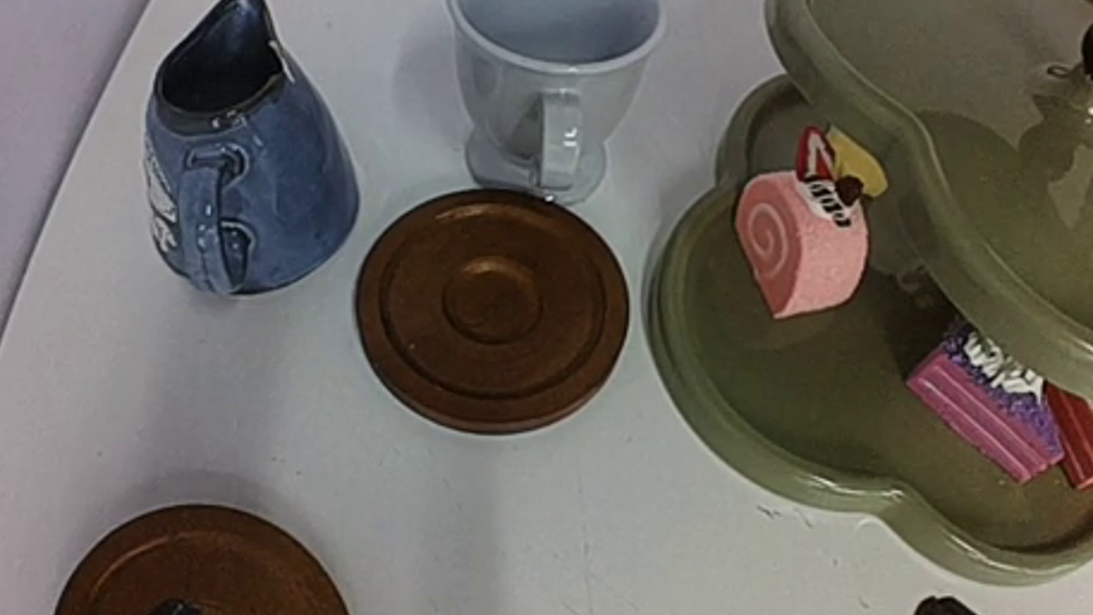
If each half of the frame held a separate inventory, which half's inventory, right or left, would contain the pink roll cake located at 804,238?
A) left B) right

B

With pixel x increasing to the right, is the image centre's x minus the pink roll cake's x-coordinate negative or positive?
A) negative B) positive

A

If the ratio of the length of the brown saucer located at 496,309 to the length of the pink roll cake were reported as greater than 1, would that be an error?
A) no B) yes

A

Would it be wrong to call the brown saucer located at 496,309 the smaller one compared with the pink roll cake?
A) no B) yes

B

